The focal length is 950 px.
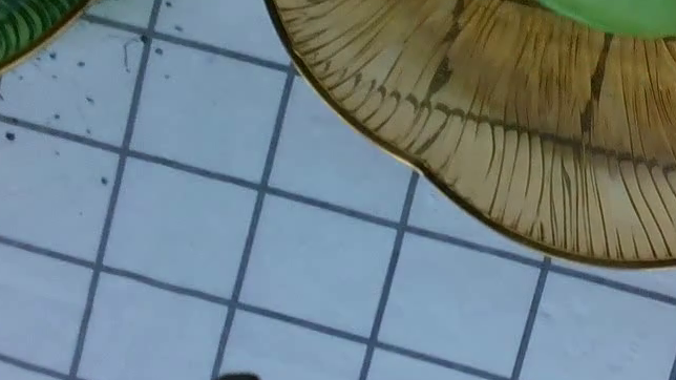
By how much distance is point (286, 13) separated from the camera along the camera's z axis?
0.278 metres

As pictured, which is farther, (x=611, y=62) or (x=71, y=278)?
(x=71, y=278)

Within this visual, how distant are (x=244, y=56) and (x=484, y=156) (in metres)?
0.089

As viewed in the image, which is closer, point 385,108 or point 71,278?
point 385,108

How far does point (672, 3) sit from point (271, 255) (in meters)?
0.152

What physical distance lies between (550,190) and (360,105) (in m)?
0.062

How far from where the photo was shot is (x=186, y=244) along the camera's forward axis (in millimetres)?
329

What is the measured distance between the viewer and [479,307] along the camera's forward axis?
1.002 feet

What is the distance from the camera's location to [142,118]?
330mm

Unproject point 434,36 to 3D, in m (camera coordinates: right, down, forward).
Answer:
(0.030, -0.049, 0.300)

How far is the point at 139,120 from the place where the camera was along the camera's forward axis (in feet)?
1.083

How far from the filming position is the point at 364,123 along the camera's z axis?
27.4 cm

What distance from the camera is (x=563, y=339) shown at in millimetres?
299

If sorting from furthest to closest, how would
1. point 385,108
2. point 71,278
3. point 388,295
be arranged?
1. point 71,278
2. point 388,295
3. point 385,108

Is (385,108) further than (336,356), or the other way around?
(336,356)

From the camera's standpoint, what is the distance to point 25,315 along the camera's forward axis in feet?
1.132

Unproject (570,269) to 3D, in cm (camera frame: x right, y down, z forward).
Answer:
(7.4, 2.5, 29.7)

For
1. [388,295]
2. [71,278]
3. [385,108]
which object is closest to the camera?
[385,108]

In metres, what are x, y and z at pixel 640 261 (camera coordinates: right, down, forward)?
(0.083, 0.020, 0.255)

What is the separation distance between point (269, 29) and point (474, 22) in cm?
6.8

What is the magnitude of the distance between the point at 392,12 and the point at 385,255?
0.257 feet

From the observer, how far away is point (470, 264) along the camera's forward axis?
1.001ft

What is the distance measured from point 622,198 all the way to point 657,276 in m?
0.031
